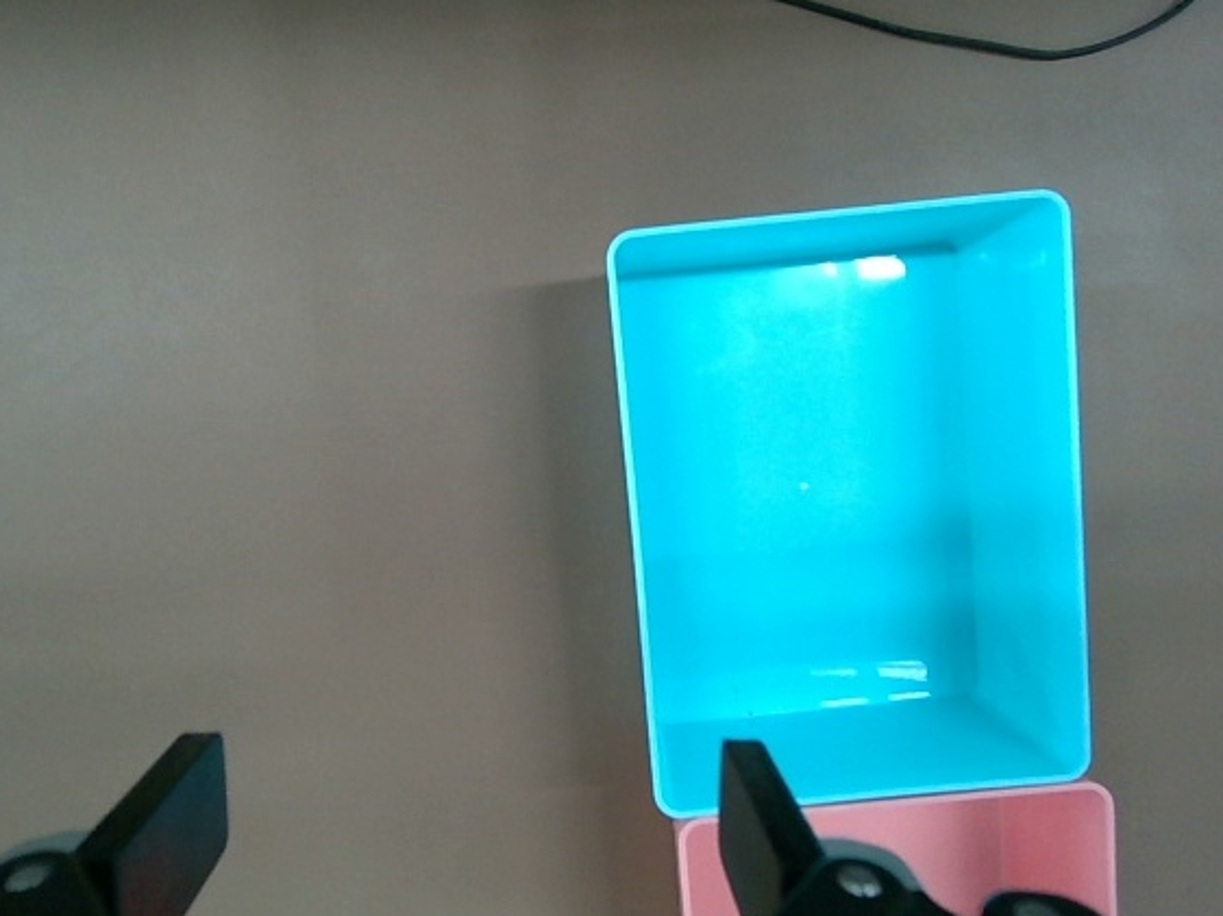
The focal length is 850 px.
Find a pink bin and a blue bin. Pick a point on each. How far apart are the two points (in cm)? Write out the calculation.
Pink bin: at (973, 845), depth ≈ 55.7 cm
Blue bin: at (847, 381), depth ≈ 53.3 cm
Offset across the image ≈ 32.2 cm
Depth offset = 55.7 - 53.3 = 2.4 cm
Distance = sqrt(offset across the image^2 + depth offset^2) = sqrt(32.2^2 + 2.4^2) = 32.3 cm
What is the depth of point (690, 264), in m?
0.503
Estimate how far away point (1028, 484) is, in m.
0.456
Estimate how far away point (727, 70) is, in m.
0.524
